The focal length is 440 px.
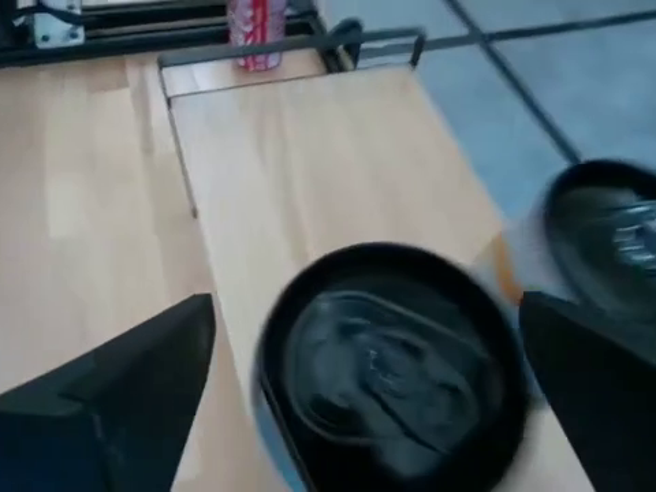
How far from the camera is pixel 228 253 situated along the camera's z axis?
26.7 centimetres

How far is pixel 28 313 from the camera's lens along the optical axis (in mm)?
376

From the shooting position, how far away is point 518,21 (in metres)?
2.053

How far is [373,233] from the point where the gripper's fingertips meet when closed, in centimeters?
18.1

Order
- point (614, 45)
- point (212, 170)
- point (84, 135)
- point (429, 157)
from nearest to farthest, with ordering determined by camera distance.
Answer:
point (212, 170), point (429, 157), point (84, 135), point (614, 45)

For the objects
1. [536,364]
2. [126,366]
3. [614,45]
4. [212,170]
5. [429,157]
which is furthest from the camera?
[614,45]

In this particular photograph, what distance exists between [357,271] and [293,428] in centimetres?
3.5

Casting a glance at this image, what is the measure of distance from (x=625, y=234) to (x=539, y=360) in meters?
0.042

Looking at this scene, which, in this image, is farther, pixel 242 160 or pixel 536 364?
pixel 242 160

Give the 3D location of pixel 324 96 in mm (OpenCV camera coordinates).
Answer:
(-3, -115, 343)

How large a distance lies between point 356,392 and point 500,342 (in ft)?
0.109

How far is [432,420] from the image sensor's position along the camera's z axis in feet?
0.277

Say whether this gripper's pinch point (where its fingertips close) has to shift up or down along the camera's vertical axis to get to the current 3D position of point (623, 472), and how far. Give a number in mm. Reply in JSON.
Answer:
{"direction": "down", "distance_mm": 20}

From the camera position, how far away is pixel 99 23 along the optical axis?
1.790ft

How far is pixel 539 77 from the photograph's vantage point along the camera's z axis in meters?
1.858

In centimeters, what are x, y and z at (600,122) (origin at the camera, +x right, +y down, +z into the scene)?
(108.4, -49.2, 176.4)

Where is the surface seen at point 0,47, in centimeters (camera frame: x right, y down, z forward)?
(-36.9, -22.4, 49.5)

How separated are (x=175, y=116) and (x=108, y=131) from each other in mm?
219

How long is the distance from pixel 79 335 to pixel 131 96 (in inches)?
11.39

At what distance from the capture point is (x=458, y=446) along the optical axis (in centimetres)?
8.3

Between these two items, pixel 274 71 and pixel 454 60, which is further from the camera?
pixel 454 60

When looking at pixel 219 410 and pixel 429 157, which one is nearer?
pixel 429 157

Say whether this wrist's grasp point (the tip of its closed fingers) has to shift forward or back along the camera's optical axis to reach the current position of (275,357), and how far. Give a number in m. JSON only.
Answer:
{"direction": "back", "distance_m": 0.022}

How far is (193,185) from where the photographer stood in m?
0.289

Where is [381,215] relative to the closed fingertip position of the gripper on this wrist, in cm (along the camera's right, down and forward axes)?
(2.6, -3.9, 18.5)

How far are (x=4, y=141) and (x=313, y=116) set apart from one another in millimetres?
355

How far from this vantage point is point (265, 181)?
296 millimetres
